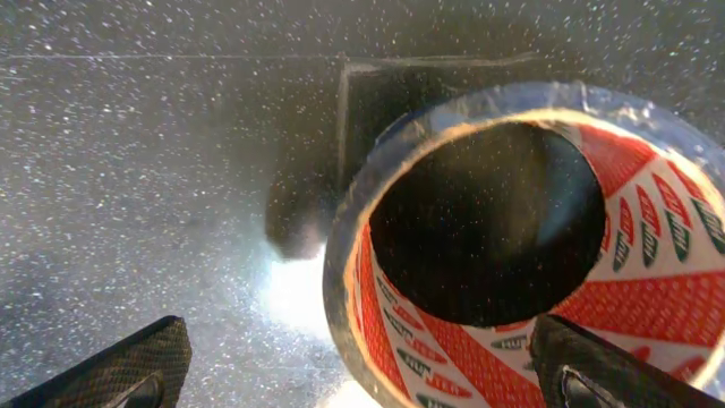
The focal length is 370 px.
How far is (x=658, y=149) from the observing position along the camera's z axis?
63 millimetres

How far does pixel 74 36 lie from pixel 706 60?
0.655 ft

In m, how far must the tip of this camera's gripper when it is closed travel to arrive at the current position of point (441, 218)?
0.047

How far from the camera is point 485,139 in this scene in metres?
0.118

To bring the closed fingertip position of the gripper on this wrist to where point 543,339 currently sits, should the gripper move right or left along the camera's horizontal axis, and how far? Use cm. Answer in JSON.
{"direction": "right", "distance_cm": 4.0}

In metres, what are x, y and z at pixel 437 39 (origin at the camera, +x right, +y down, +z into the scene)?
(0.023, -0.051, 0.112)

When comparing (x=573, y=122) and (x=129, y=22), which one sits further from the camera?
(x=129, y=22)

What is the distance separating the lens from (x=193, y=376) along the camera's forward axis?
157mm

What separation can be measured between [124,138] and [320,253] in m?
0.083

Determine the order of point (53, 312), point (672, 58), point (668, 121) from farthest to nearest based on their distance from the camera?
point (53, 312), point (672, 58), point (668, 121)

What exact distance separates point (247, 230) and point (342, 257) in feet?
0.269

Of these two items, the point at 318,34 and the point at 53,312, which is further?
the point at 53,312

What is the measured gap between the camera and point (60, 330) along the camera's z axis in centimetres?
15.9

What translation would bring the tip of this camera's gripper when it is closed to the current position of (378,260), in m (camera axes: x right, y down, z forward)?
(0.006, -0.012, 0.033)

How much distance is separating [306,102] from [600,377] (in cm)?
10.5

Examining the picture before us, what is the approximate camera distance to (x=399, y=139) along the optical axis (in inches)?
2.42

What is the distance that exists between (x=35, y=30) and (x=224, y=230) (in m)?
0.094

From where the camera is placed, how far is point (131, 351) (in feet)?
0.239

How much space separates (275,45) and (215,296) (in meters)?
0.095

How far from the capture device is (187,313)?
0.149 m

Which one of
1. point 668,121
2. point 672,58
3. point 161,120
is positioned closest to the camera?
point 668,121

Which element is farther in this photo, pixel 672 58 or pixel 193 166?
pixel 193 166

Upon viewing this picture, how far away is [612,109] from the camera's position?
0.061m

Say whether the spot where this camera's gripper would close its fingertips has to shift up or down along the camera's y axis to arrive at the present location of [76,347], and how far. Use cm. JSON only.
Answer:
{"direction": "down", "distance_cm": 3.0}

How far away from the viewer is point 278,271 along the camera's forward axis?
13.9cm

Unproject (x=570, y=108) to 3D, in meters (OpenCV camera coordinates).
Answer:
(0.034, -0.016, 0.061)

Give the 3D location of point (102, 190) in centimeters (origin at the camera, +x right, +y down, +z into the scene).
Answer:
(-9.9, -0.6, 14.1)
